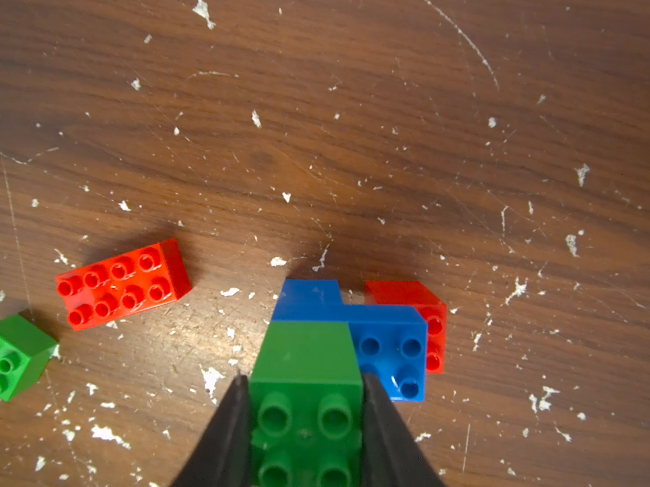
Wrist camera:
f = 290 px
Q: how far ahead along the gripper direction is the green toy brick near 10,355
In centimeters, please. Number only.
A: 5.5
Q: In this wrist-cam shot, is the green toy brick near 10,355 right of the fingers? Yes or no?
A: no
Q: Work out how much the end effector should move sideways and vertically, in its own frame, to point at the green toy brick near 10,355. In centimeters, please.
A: 16.4 left, then 4.7 down
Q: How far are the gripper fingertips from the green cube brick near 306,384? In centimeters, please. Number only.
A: 2.3
